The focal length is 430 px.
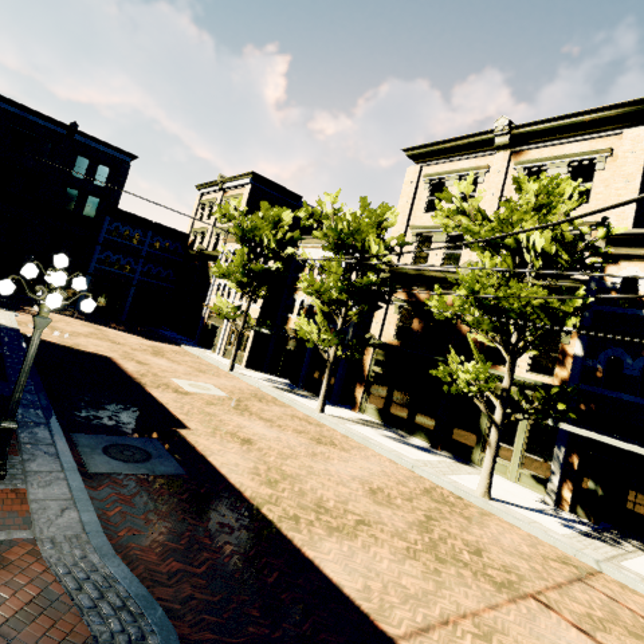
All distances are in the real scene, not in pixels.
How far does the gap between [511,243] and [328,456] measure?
8811 millimetres

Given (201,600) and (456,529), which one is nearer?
(201,600)

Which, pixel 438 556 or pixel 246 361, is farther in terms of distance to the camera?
pixel 246 361

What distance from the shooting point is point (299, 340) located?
2661 cm

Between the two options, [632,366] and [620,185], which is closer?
[632,366]

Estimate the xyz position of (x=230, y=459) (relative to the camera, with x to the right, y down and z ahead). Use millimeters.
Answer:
(-2411, 3468, 11241)

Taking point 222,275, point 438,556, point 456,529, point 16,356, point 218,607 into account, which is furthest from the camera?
point 222,275

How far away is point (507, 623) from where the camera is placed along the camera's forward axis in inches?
307

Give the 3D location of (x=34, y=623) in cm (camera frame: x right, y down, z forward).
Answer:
(-300, 310, 454)

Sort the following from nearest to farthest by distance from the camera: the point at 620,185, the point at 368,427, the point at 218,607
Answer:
the point at 218,607, the point at 620,185, the point at 368,427

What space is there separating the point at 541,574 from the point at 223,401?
1159 centimetres

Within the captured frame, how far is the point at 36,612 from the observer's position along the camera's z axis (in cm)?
467

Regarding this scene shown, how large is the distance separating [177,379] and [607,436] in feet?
52.5

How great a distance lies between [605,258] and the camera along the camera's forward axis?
633 inches

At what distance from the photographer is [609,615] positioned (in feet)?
30.6

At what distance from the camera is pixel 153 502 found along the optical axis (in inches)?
310

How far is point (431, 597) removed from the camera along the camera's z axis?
25.5ft

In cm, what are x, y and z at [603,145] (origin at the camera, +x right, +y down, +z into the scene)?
(1108, -710, 1747)

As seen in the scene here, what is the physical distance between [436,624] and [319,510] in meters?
3.31

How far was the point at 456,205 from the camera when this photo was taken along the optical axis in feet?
48.0

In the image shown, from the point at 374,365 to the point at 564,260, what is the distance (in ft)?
37.3

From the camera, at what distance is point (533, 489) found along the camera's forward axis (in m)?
17.1

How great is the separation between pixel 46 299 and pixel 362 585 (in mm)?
6749
